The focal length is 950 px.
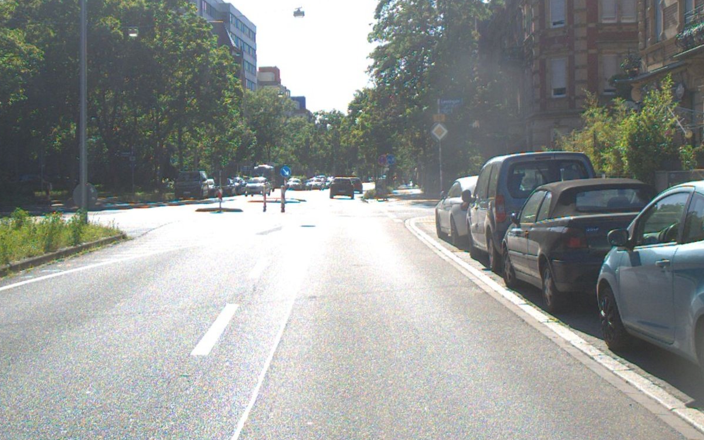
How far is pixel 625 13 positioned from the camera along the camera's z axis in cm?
4954

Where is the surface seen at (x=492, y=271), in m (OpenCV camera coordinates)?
(2.27, 0.79, 15.46)

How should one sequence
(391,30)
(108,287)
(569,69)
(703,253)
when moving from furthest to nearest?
(391,30) > (569,69) > (108,287) > (703,253)

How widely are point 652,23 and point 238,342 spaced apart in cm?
2615

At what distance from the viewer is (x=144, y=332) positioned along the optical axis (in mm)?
9330

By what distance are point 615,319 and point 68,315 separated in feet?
18.6

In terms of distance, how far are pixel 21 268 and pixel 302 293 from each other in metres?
4.77

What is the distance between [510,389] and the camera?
6980 millimetres

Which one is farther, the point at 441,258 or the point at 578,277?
the point at 441,258

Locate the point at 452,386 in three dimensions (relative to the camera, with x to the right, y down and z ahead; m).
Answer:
(0.74, 1.17, 7.04)

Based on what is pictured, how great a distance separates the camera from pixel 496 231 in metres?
15.1

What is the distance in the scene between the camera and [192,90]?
6309cm

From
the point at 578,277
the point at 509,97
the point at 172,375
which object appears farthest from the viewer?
the point at 509,97

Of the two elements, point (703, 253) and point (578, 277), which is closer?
point (703, 253)

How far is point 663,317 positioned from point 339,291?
18.9ft

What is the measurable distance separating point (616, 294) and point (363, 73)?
235 ft

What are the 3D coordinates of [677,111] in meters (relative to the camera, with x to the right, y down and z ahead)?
(8.30, -2.64, 24.28)

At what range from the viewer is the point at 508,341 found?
896cm

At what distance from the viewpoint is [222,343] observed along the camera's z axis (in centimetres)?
881

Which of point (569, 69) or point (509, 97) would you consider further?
point (509, 97)

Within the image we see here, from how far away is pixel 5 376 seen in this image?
7141 millimetres

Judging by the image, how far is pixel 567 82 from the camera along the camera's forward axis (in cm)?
5035

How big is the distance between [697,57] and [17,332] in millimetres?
21162
